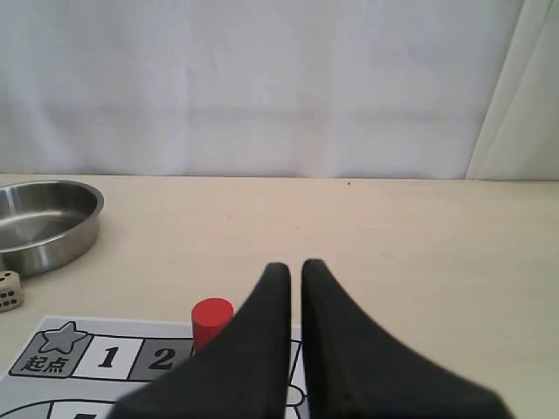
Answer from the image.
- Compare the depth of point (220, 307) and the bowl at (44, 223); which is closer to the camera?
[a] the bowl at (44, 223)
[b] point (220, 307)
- [b] point (220, 307)
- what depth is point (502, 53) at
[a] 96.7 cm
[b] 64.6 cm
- [b] 64.6 cm
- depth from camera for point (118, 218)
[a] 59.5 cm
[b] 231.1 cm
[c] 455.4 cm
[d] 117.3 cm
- [a] 59.5 cm
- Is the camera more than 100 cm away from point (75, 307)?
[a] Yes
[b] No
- [b] No
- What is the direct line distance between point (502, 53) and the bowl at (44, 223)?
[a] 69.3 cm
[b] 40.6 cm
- [a] 69.3 cm
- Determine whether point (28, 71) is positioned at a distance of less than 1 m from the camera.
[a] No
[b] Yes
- [b] Yes
